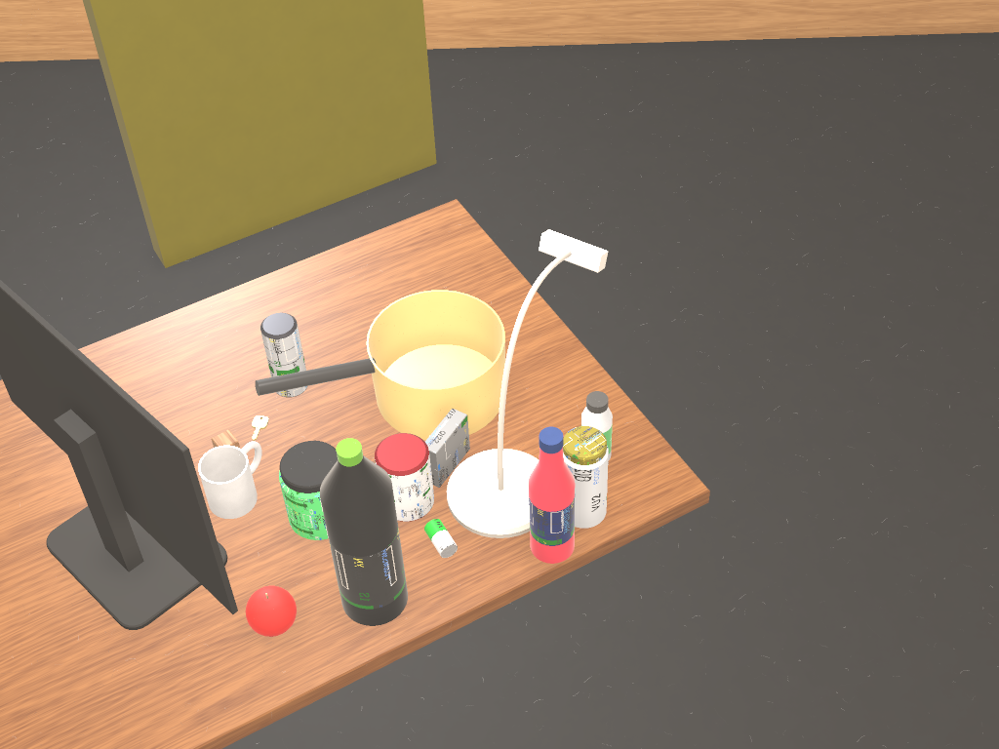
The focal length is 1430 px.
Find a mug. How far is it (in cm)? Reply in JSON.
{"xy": [229, 479], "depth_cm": 203.2}
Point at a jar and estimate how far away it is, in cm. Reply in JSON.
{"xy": [587, 473], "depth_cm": 186.7}
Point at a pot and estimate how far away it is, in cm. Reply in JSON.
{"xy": [424, 357], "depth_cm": 218.5}
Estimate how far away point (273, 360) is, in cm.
208.3
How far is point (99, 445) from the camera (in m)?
1.756
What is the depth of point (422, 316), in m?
2.155
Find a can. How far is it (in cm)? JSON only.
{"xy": [283, 348], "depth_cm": 206.2}
